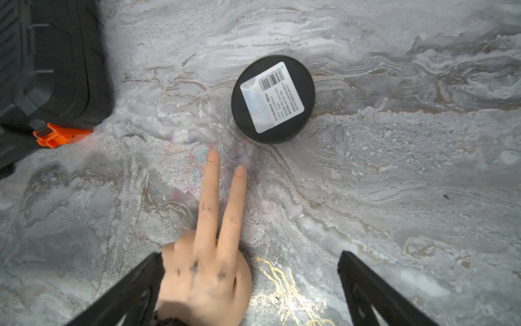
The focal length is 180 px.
The width across the white label at pixel 273,103 works out to 50 millimeters.
In this image, the depth of the white label at pixel 273,103 is roughly 181 millimeters.
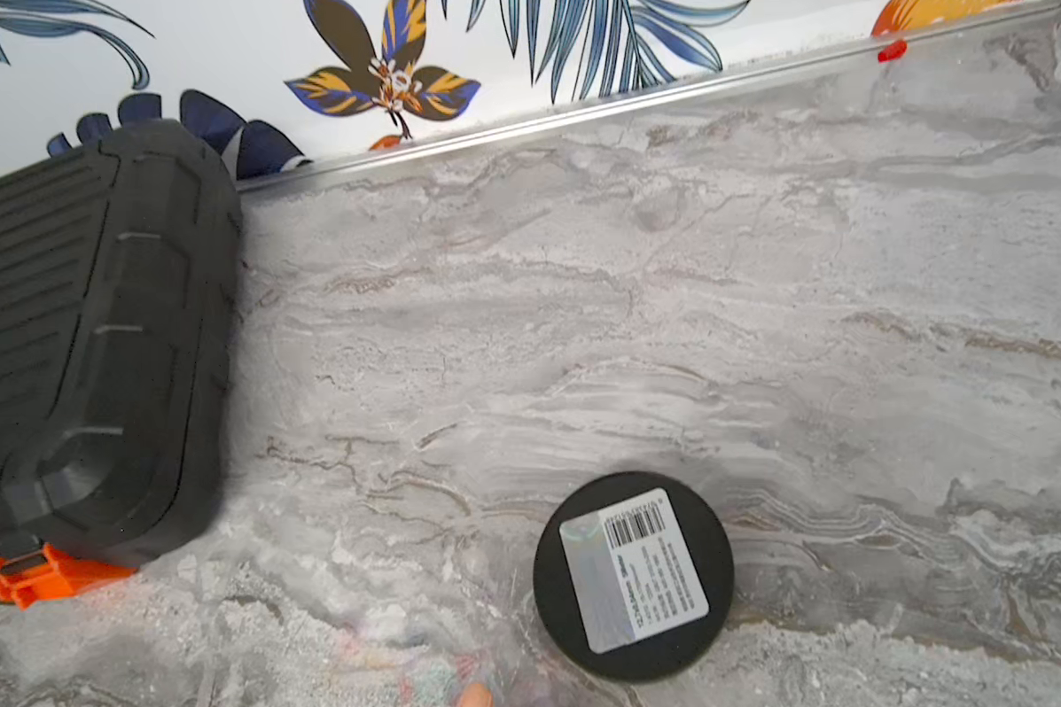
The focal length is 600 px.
In this image, the depth of the white label at pixel 626,551 is roughly 253 millimeters.
